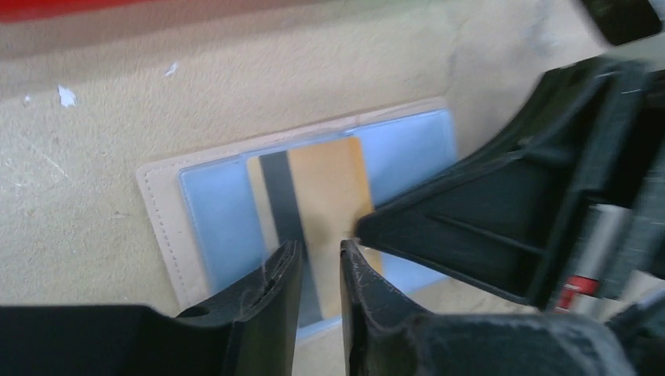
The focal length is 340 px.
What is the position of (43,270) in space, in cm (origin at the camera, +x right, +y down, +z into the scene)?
(-10.7, 2.9, 12.1)

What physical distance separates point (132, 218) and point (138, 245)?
0.44 inches

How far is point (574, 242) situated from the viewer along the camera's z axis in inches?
4.97

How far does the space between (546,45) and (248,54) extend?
21.0 centimetres

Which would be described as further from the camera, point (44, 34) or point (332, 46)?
point (332, 46)

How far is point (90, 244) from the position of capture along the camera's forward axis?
0.416 ft

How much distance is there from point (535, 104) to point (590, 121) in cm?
3.0

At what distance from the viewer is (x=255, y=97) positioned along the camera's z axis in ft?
0.491

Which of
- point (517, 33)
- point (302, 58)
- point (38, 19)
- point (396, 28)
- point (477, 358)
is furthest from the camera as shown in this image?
point (517, 33)

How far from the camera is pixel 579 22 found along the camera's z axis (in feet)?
0.814

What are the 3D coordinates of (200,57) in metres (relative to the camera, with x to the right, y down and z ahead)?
(-0.057, -0.055, 0.138)

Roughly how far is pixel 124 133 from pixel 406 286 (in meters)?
0.160

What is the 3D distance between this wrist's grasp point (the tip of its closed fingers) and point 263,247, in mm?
28

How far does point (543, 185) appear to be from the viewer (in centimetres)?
14.0

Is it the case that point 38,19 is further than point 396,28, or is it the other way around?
point 396,28

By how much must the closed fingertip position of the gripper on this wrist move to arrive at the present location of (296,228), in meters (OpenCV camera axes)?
(-0.012, -0.007, 0.015)

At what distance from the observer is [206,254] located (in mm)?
145

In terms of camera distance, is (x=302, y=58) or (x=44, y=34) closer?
(x=44, y=34)

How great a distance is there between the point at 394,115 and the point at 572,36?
0.568 feet

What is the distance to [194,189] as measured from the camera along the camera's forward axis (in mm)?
141

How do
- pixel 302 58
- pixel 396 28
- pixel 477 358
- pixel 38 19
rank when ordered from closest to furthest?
pixel 477 358 < pixel 38 19 < pixel 302 58 < pixel 396 28

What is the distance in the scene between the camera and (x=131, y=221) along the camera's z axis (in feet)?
0.433

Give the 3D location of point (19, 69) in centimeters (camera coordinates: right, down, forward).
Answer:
(-10.8, -4.2, 11.4)

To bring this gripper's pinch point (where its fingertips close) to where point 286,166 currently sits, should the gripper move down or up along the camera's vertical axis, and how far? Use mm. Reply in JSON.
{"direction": "up", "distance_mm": 37}

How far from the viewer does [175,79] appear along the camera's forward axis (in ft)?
0.442

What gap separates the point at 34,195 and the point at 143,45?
6.7 centimetres

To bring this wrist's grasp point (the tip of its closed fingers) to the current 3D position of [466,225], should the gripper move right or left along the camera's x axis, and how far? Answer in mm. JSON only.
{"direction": "right", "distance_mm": 65}
